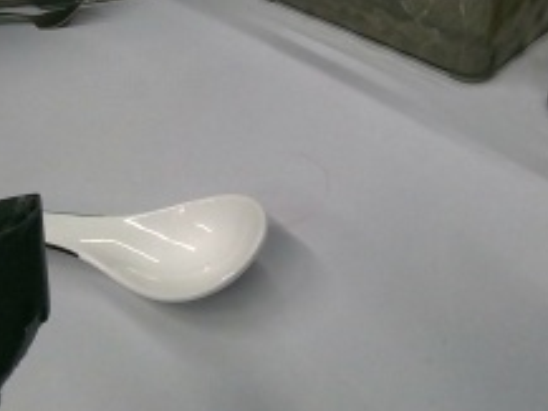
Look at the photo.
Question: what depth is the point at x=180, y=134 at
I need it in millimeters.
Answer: 242mm, roughly.

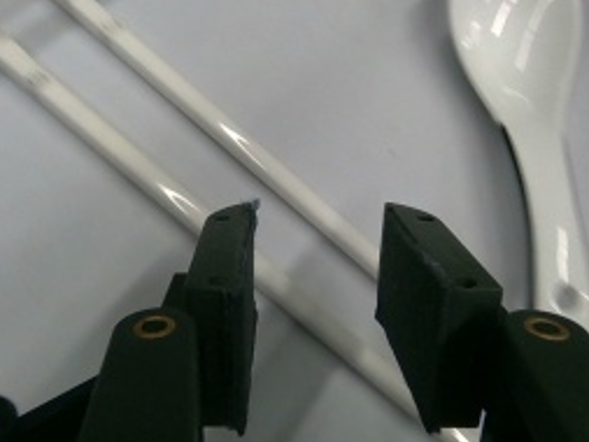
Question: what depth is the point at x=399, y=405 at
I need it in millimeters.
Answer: 120mm, roughly.

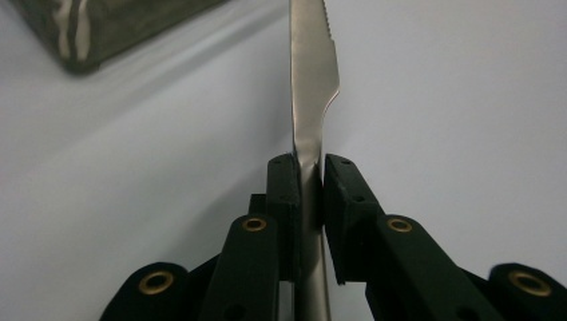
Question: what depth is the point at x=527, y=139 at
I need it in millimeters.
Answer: 161mm, roughly.

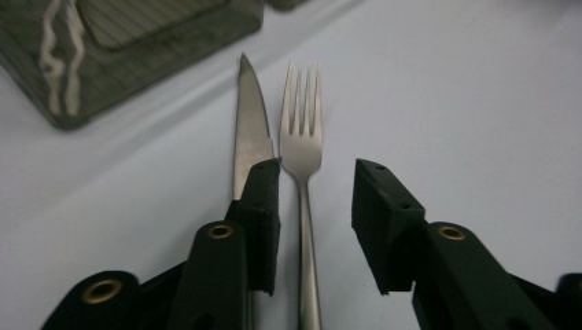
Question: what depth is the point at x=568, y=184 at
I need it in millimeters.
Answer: 178mm, roughly.

